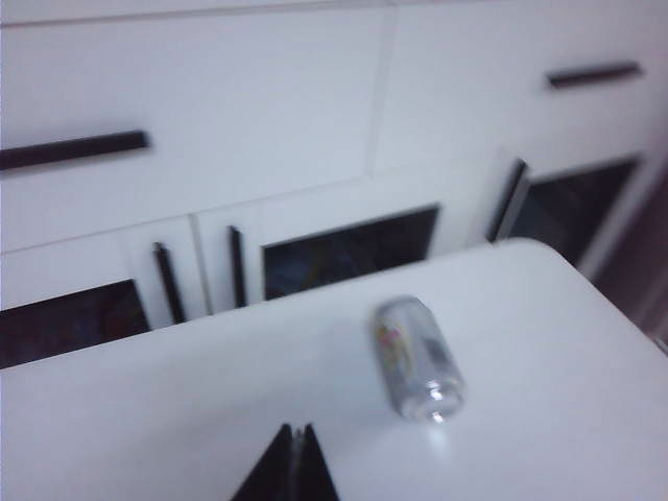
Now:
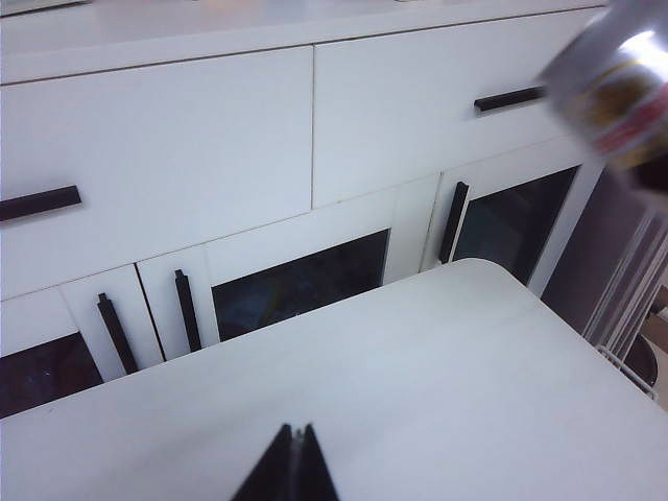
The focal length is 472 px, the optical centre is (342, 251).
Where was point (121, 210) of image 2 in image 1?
[184, 159]
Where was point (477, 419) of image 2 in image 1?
[521, 401]
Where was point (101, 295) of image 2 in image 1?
[156, 244]
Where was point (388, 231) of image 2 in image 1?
[439, 205]
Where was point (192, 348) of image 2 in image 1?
[237, 304]
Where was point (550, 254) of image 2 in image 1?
[597, 244]
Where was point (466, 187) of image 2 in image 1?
[522, 164]
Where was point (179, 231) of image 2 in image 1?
[236, 186]
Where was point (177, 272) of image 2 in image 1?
[229, 228]
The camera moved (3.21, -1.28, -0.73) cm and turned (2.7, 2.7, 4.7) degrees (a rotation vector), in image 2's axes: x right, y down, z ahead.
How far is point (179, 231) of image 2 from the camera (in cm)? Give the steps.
Same point in image 1: (236, 186)
Lens distortion: small
Without the rotation = (236, 186) rotated by (-2.7, -2.7, -4.7) degrees = (209, 218)
Shift in x = 209 - 179 = 30 px
Pixels from centre = 209 - 342 = -133 px
Depth = (focal length * move right - pixels from centre * move ahead) / shift = (472 * 3.21 - (-133) * (-0.73)) / 30 = (1515.12 - 97.09) / 30 = 1418.03 / 30 = 47.3 cm
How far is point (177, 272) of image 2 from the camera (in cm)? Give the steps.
Same point in image 1: (229, 228)
Lens distortion: small
Without the rotation = (229, 228) rotated by (-2.7, -2.7, -4.7) degrees = (205, 260)
Shift in x = 205 - 177 = 28 px
Pixels from centre = 205 - 342 = -137 px
Depth = (focal length * move right - pixels from centre * move ahead) / shift = (472 * 3.21 - (-137) * (-0.73)) / 28 = (1515.12 - 100.01) / 28 = 1415.11 / 28 = 50.5 cm
